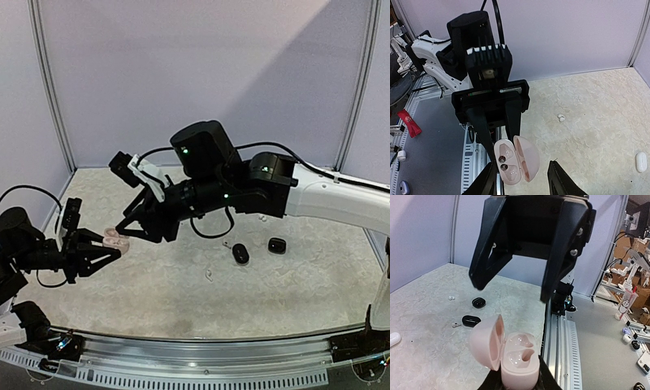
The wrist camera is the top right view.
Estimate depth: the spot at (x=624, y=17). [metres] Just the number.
0.413
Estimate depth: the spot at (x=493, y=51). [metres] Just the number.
0.095
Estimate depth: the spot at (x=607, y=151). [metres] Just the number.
0.352
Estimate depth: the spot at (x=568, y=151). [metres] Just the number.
0.378
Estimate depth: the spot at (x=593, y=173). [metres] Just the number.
0.318
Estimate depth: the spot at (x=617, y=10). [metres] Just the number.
0.395
